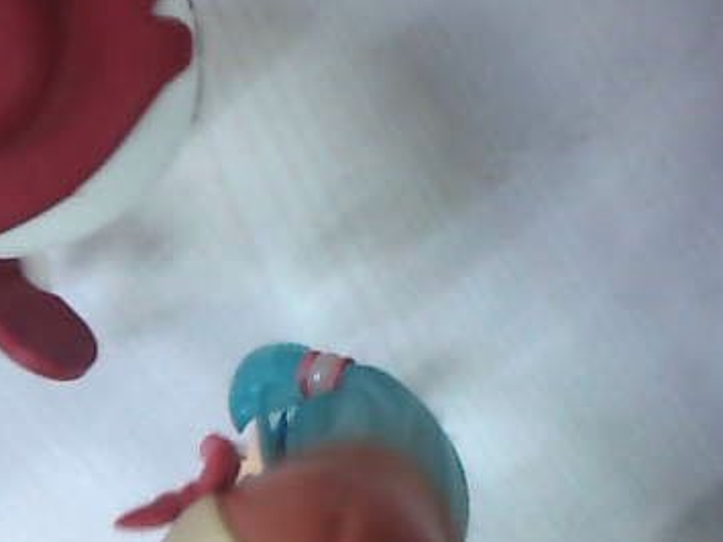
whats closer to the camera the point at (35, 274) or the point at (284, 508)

The point at (284, 508)

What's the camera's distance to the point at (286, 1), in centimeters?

About 20.2cm

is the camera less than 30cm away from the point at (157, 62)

Yes

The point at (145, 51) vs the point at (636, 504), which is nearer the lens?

The point at (145, 51)

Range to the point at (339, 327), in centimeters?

About 19.9cm

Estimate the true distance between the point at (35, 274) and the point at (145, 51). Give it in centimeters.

About 8.0cm

